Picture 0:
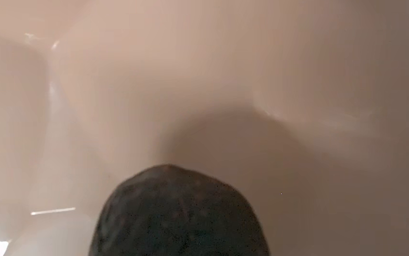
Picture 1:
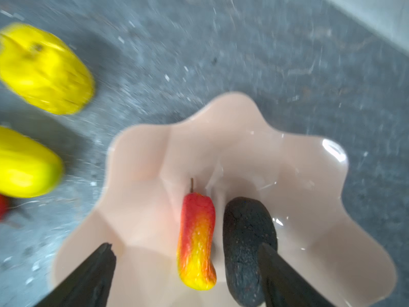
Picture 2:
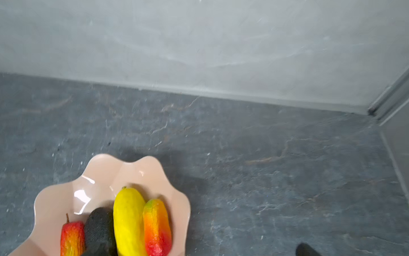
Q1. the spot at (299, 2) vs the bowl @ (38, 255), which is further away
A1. spot at (299, 2)

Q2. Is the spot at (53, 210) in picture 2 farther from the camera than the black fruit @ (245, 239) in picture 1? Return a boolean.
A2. true

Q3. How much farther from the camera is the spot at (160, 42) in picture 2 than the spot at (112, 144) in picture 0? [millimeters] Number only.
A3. 336

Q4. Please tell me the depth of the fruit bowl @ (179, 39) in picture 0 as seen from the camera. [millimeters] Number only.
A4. 111

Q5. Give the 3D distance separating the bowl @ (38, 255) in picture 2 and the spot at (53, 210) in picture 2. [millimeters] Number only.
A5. 59

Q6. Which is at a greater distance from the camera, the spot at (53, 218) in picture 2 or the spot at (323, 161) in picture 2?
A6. spot at (323, 161) in picture 2

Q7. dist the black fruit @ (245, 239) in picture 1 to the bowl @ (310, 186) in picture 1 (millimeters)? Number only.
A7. 79

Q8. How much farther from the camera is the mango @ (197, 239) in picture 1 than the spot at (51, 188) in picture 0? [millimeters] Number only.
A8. 40

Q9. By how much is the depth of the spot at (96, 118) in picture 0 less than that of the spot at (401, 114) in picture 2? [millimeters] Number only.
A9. 288

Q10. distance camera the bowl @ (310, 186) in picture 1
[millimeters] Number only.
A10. 172

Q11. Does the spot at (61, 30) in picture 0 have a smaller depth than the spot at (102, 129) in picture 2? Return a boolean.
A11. true

